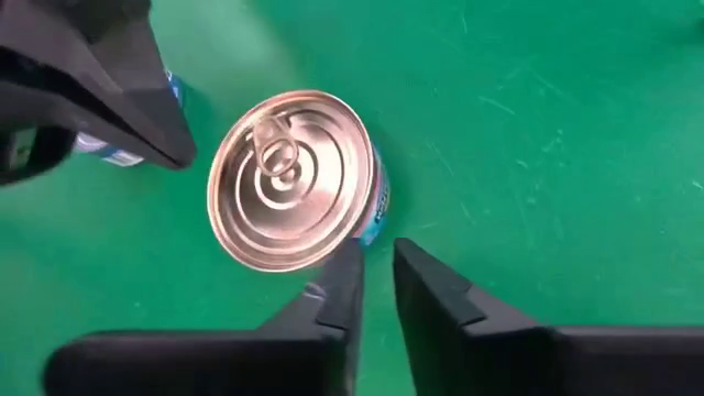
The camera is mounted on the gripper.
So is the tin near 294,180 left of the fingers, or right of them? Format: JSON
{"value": "left"}

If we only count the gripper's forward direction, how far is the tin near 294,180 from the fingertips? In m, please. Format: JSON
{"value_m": 0.058}

